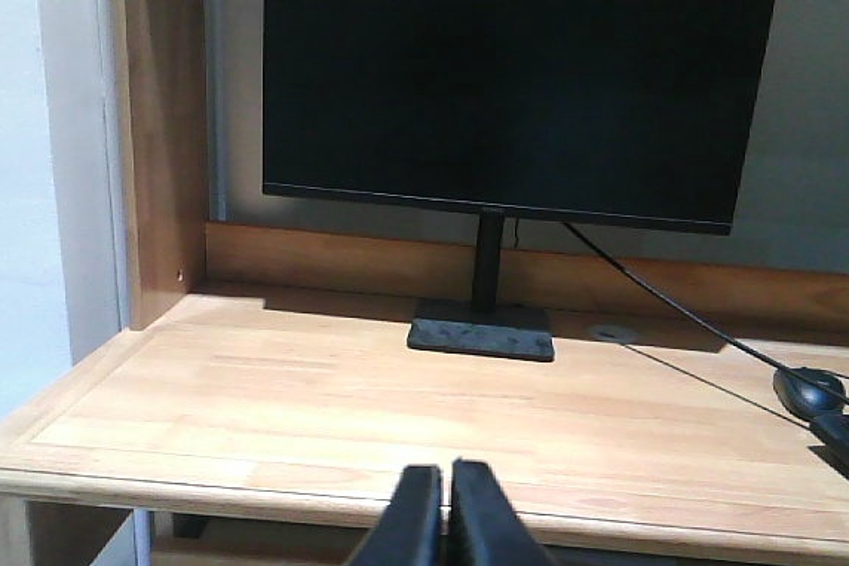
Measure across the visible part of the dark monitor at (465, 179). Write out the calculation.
True size ≈ 54.5 cm
Edges: (263, 179), (739, 179)
Apparent size = 739 - 263 = 476 px
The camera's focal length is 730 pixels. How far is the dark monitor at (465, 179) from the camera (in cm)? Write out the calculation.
Depth = focal length · true size / apparent size = 730 · 54.5 / 476 = 83.6 cm
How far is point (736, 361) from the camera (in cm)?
90.6
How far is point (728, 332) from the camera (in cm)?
100.1
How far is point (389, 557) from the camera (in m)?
0.086
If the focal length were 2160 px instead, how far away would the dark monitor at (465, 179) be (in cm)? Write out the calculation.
Depth = focal length · true size / apparent size = 2160 · 54.5 / 476 = 247.3 cm
